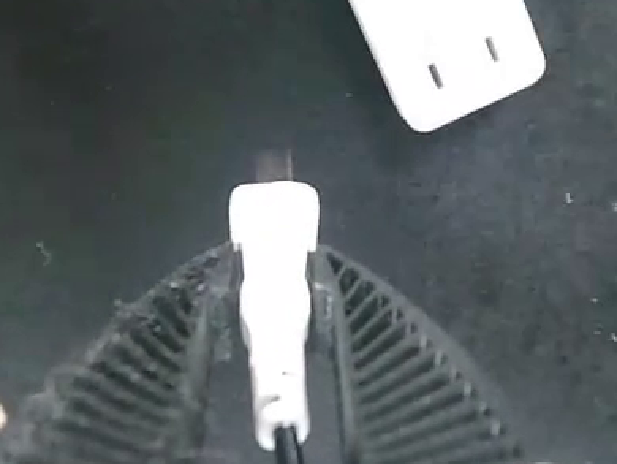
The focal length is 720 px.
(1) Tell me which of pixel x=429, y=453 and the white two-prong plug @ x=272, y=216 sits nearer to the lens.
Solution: pixel x=429, y=453
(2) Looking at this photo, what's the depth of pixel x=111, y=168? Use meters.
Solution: 0.168
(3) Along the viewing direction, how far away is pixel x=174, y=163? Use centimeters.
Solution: 16.8
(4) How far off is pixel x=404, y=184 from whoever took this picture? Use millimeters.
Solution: 169
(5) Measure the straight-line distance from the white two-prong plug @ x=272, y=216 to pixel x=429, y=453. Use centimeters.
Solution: 5.4
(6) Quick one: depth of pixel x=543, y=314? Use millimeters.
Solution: 181
